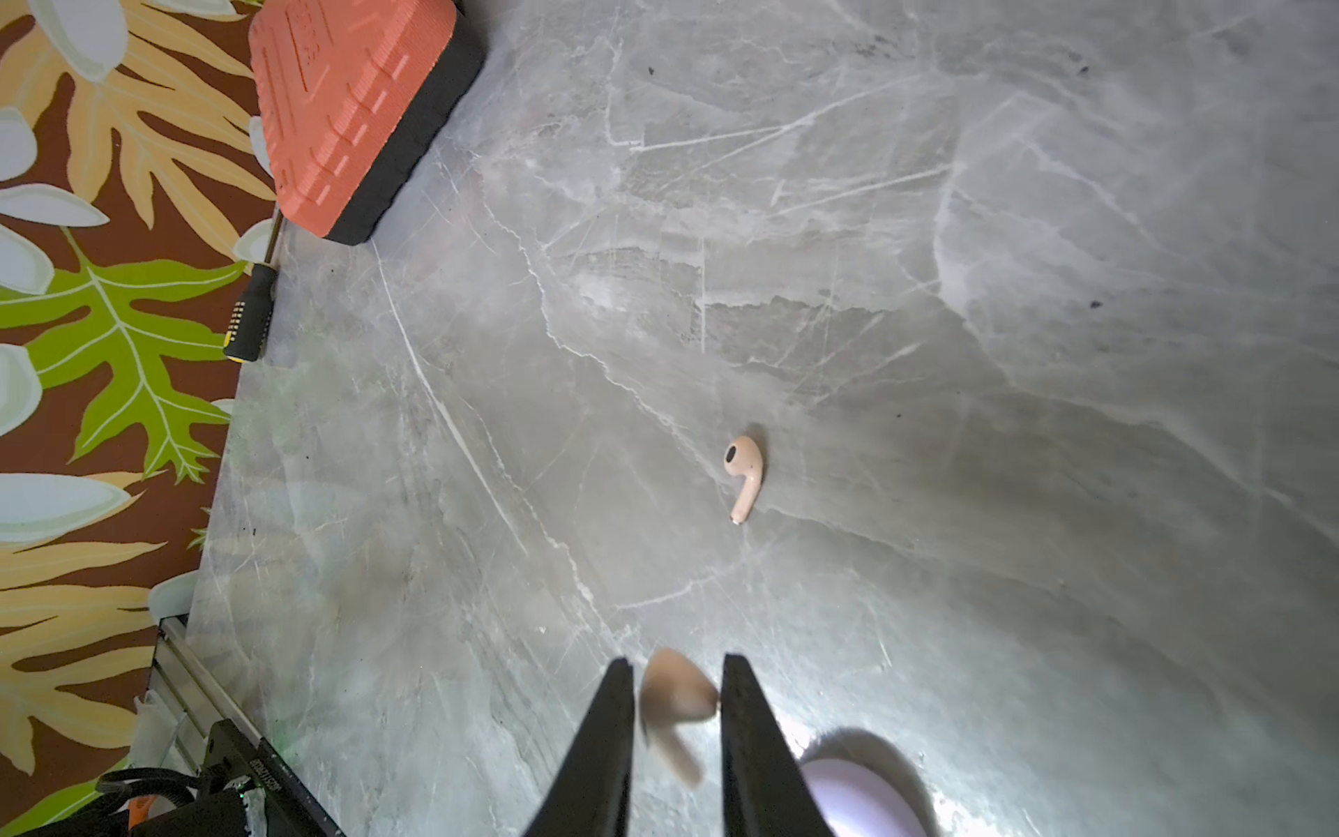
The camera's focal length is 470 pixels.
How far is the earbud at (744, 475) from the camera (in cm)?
18.2
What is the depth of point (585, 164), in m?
0.269
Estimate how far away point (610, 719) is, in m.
0.077
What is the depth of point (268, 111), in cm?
38.7
